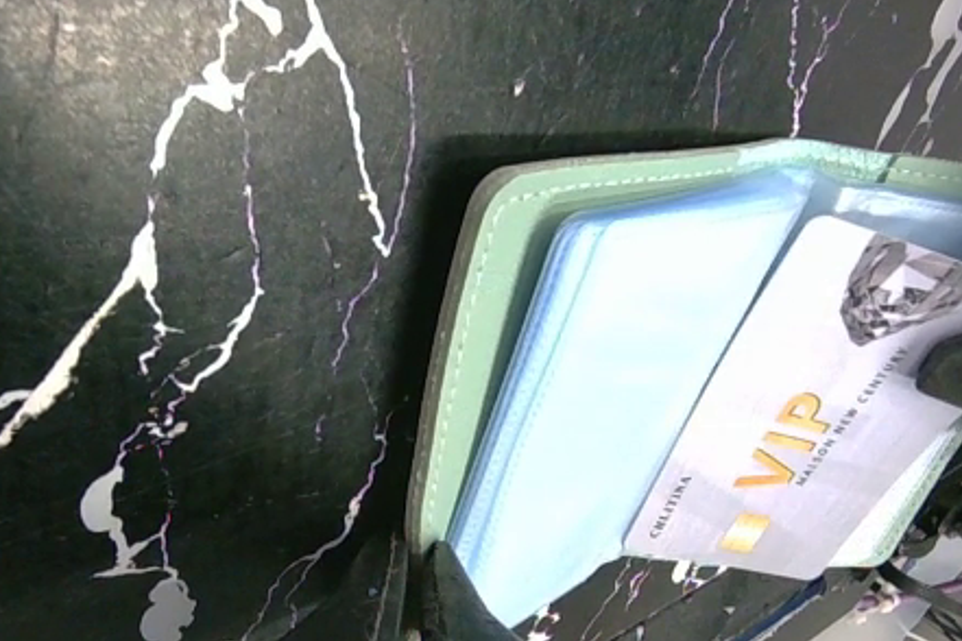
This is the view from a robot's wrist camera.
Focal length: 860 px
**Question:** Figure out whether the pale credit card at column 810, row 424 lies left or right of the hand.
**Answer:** right

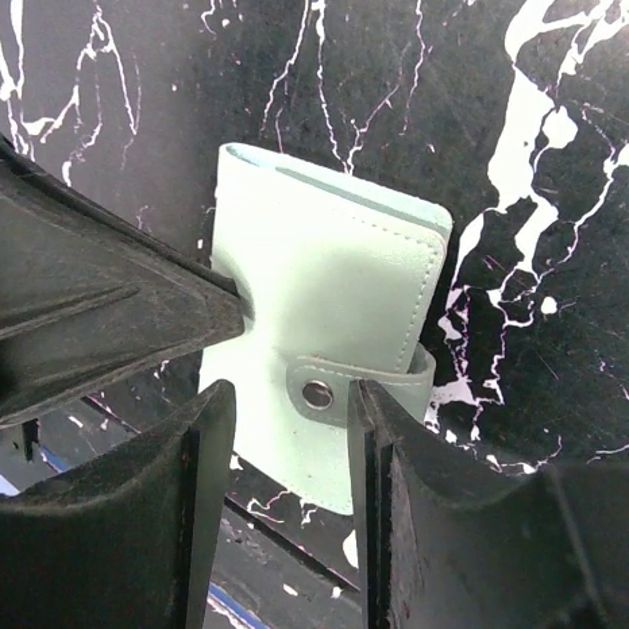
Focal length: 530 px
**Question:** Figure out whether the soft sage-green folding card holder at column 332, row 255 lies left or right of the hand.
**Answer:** right

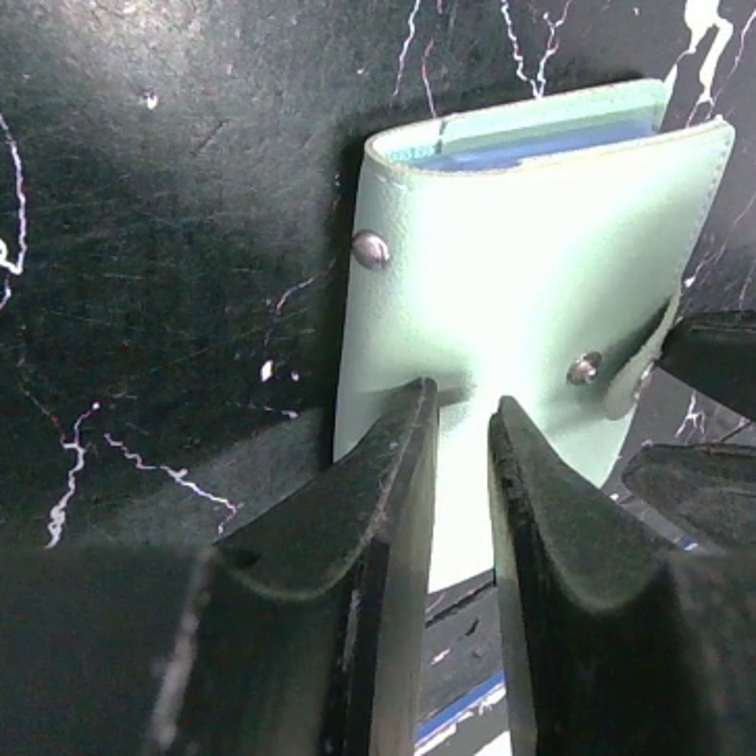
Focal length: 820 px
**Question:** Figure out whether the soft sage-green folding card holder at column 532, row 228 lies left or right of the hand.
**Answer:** right

